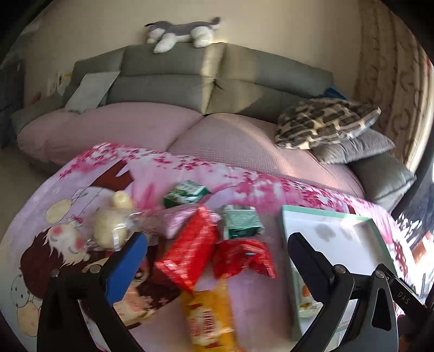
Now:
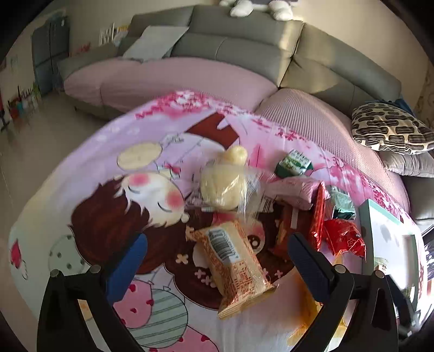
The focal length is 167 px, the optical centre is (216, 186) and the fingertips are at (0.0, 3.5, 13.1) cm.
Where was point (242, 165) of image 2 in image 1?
[123, 207]
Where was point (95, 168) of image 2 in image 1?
[32, 224]
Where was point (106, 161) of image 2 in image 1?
[38, 218]
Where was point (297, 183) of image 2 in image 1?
[161, 215]
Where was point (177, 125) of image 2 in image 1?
[86, 179]
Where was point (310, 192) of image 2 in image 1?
[174, 221]
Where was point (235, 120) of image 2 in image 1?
[136, 164]
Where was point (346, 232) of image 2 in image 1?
[235, 252]
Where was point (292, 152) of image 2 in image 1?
[182, 183]
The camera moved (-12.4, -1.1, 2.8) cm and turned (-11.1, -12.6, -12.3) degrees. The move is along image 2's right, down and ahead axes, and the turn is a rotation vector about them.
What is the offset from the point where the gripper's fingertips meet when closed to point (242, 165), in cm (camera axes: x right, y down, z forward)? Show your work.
In image 1: (123, 207)
Lens distortion: too large to triangulate
Estimated depth ≈ 20.5 cm
Right of the camera = (x − centre x) × depth / focal length = (242 − 216) × 20.5 / 167 = 3.2 cm
Down from the camera = (y − centre y) × depth / focal length = (165 − 186) × 20.5 / 167 = -2.6 cm
From the fingertips = (right, down, depth) − fingertips = (3.2, -2.6, 20.5) − (0.0, 3.5, 13.1) = (3.2, -6.1, 7.4) cm
If I closed now, would that point be between the fingertips? no
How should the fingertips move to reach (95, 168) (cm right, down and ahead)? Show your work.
In image 1: (32, 224)
Lens distortion: too large to triangulate
Estimated depth ≈ 20.2 cm
Right of the camera ≈ -18.1 cm
Down from the camera ≈ -2.7 cm
From the fingertips = (right, down, depth) − fingertips = (-18.1, -2.7, 20.2) − (0.0, 3.5, 13.1) = (-18.1, -6.2, 7.1) cm
If I closed now, would that point be between the fingertips? no
